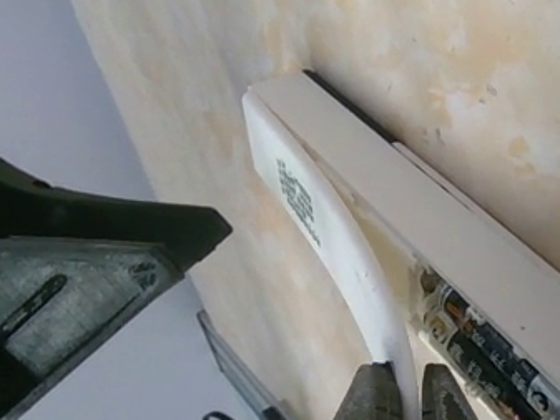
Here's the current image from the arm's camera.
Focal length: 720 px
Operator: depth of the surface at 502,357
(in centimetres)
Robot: 13.5 centimetres
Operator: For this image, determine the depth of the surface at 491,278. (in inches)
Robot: 5.7 inches
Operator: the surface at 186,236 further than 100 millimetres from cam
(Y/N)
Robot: Y
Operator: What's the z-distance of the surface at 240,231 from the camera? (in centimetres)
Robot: 43.1 centimetres
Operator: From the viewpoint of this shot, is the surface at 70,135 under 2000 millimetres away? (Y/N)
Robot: Y
